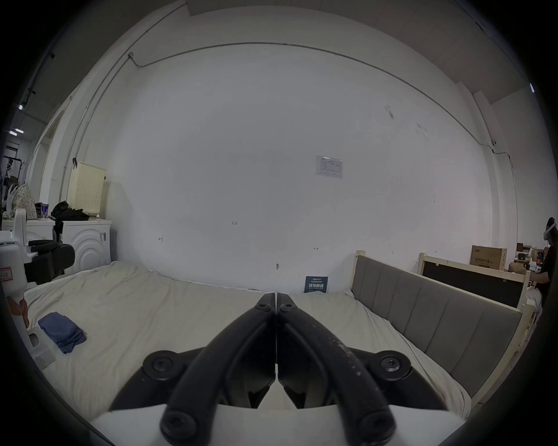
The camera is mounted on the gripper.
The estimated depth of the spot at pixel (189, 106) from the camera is 112.2cm.
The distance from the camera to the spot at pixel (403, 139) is 126.4cm.
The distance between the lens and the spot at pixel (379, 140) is 124.4cm.
